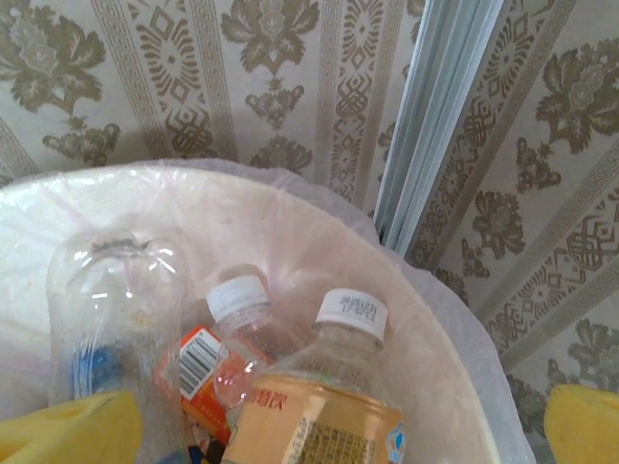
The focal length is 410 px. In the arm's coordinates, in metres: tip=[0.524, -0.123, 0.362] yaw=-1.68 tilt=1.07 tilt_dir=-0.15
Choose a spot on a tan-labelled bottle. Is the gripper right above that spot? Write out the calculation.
Tan-labelled bottle: at (325, 398)
Spot straight below the gripper: (332, 444)
Error right in the image ≈ -0.003 m
Error up in the image ≈ 0.014 m
Image right, in the arm's axes = (cos(yaw), sin(yaw)) = (cos(-1.68), sin(-1.68)) = (-0.109, -0.994)
Image up, in the arm's axes = (-sin(yaw), cos(yaw)) = (0.994, -0.109)
Move = error right × image right + error up × image up = -0.003 × (-0.109, -0.994) + 0.014 × (0.994, -0.109) = (0.014, 0.001) m
Goal = tip + move = (0.524, -0.123) + (0.014, 0.001) = (0.538, -0.122) m
Length of the move = √(0.014² + 0.001²) = 0.014 m
Lined up (within 0.02 m)? 0.014 < 0.02, so yes
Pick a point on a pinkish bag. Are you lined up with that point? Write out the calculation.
Pinkish bag: at (440, 346)
Spot straight below the gripper: (332, 444)
Error right in the image ≈ 0.041 m
Error up in the image ≈ 0.036 m
Image right, in the arm's axes = (cos(yaw), sin(yaw)) = (cos(-1.68), sin(-1.68)) = (-0.109, -0.994)
Image up, in the arm's axes = (-sin(yaw), cos(yaw)) = (0.994, -0.109)
Move = error right × image right + error up × image up = 0.041 × (-0.109, -0.994) + 0.036 × (0.994, -0.109) = (0.031, -0.045) m
Goal = tip + move = (0.524, -0.123) + (0.031, -0.045) = (0.555, -0.168) m
Length of the move = √(0.031² + (-0.045)²) = 0.055 m
Lined up (within 0.02 m)? 0.055 ≥ 0.02, so no
